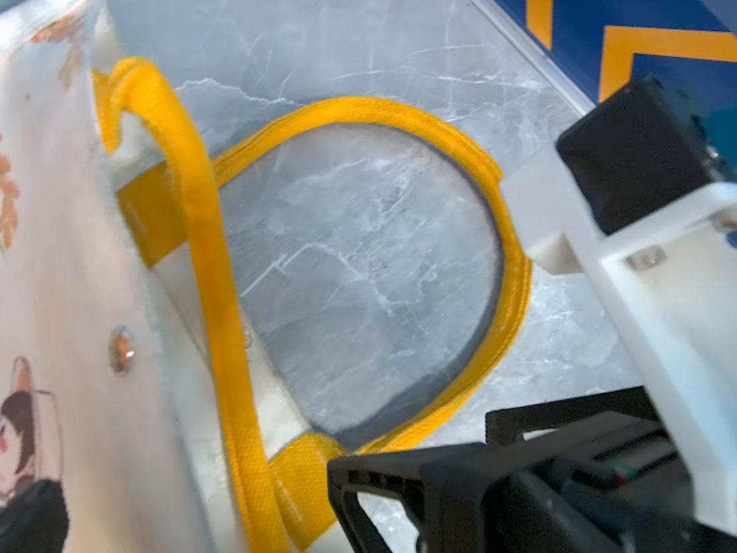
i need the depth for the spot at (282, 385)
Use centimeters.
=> 22.8 cm.
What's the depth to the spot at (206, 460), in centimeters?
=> 20.9 cm.
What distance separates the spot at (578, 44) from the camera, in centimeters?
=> 38.5 cm.
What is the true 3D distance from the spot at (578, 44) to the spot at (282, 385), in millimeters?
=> 345 mm.
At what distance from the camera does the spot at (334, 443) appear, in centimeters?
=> 23.4 cm.
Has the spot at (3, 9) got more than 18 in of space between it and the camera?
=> No.
